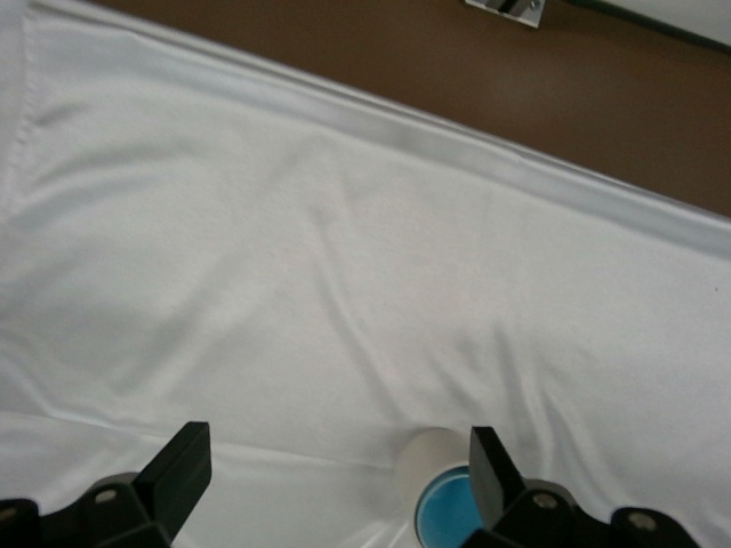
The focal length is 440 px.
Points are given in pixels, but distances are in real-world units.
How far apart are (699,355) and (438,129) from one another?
37.5 cm

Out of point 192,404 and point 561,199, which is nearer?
point 192,404

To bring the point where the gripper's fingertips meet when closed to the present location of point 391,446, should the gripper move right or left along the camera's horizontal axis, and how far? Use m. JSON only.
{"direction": "right", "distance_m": 0.032}

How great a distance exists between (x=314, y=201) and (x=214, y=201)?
92 millimetres

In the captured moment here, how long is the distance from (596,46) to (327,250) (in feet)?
1.143

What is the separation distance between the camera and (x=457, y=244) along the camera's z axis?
44.0cm

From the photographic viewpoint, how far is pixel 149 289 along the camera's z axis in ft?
1.325

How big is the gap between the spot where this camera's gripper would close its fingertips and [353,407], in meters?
0.276

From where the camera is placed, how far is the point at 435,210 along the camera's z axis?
1.430ft

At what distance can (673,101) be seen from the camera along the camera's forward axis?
46.4cm

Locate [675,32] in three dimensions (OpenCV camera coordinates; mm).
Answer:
(321, -258, 460)

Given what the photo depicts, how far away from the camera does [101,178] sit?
39.5cm

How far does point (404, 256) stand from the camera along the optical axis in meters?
0.433

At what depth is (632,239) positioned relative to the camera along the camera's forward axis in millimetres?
463

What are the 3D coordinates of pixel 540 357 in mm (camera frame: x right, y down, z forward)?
(177, 82, 455)

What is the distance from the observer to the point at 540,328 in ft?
1.490

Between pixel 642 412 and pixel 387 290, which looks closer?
pixel 387 290

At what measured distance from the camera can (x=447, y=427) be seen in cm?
44.6

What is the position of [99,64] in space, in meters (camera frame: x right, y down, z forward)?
(-0.239, -0.191, 0.390)

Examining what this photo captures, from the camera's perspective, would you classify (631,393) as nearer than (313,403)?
No

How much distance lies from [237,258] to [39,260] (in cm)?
17.2

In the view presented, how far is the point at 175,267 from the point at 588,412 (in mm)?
441

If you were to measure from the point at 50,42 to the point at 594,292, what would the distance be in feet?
1.850

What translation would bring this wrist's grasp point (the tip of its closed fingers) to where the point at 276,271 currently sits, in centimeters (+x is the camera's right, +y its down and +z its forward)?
(-7.7, -7.0, 25.4)

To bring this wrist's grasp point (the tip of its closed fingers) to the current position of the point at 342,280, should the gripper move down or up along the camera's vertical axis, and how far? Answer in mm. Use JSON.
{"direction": "up", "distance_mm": 61}
